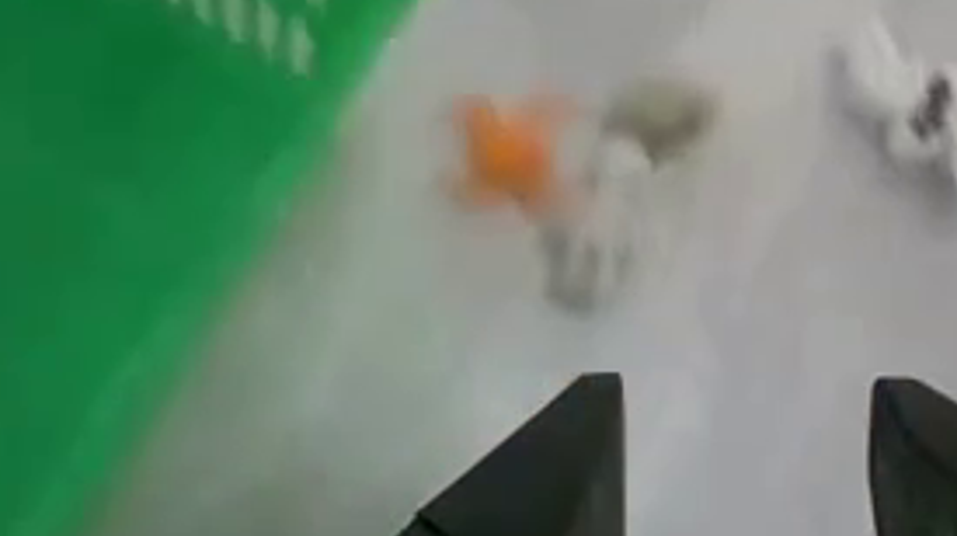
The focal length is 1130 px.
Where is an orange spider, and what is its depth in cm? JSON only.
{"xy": [506, 134], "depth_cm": 23.7}
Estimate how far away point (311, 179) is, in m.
0.226
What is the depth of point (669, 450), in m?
0.232
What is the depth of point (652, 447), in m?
0.232
